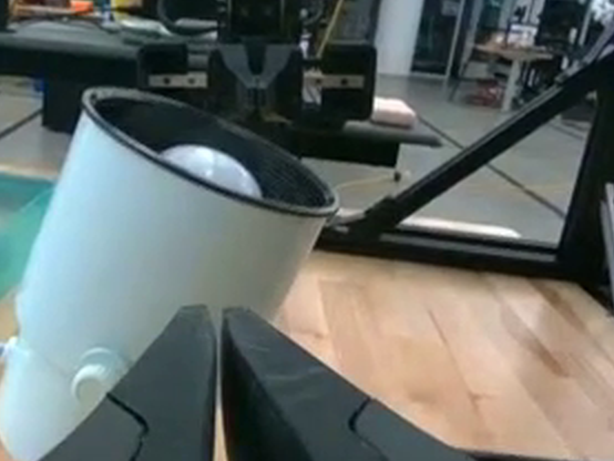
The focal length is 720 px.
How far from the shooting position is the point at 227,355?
9.3 cm

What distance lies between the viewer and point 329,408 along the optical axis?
0.244 ft

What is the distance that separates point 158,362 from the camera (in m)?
0.083

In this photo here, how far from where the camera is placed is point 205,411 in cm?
7.2

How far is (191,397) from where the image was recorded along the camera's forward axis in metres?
0.074

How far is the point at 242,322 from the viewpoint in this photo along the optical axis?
0.326 feet

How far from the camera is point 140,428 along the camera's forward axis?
0.066 metres

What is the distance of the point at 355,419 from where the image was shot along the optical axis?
73 mm

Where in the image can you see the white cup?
(169,251)
